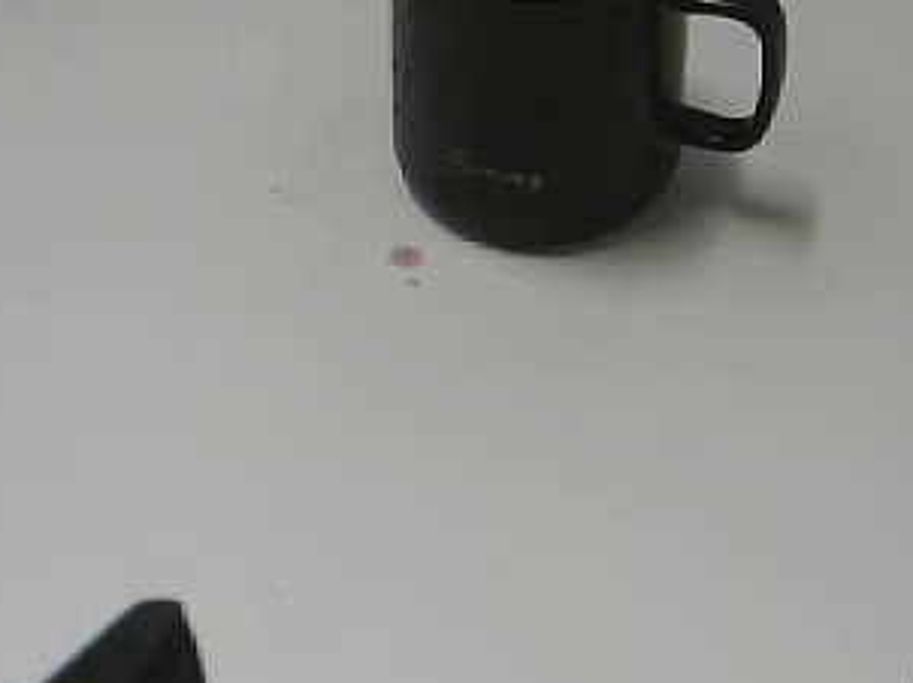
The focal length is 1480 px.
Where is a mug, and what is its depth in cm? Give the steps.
Position in the image: (539, 52)
Edges: (391, 45), (787, 45)
Apparent size = 787 - 391 = 396 px
True size ≈ 11.0 cm
Distance from the camera = focal length × true size / apparent size = 1480 × 11.0 / 396 = 41.1 cm
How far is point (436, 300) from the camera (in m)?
0.43
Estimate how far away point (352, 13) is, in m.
0.51
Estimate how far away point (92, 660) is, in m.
0.10
